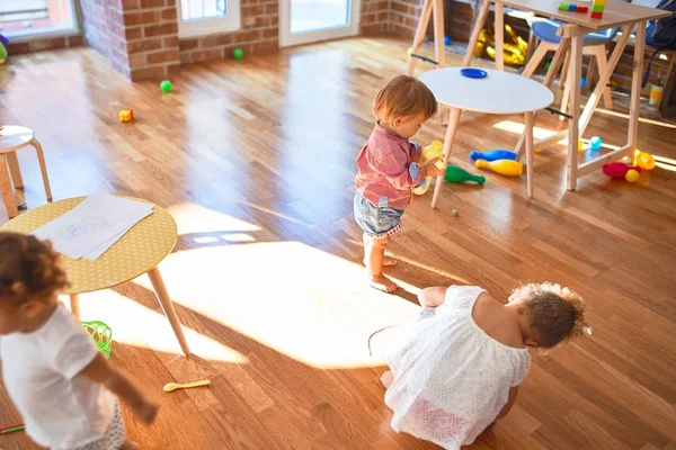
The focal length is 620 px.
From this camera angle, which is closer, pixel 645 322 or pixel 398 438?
pixel 398 438

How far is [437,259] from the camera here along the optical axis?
228 centimetres

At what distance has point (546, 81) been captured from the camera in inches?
122

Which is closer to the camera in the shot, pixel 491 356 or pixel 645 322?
pixel 491 356

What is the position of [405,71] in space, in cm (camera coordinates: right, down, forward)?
(46, -104, 421)

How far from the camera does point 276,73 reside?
13.4ft

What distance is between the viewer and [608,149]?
322 cm

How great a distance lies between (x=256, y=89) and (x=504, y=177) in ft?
5.49

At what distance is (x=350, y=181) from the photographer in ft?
9.16

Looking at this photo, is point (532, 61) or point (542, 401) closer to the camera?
point (542, 401)

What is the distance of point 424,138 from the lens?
3227 mm

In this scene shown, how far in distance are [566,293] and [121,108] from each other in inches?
107

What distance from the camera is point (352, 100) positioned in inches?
145

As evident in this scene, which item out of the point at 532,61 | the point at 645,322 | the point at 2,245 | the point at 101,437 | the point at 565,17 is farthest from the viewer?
the point at 532,61

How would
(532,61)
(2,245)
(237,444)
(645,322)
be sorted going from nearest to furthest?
(2,245) < (237,444) < (645,322) < (532,61)

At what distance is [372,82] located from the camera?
3.99 meters

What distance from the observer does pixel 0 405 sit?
1597 millimetres

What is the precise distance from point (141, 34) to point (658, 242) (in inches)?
119

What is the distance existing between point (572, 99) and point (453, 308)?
153cm

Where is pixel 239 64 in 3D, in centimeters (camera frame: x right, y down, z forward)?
(-67, -109, 422)

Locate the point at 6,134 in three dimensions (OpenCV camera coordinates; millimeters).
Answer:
(-1224, -334, 2285)

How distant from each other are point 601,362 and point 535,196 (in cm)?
104

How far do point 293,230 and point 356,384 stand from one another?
32.7 inches
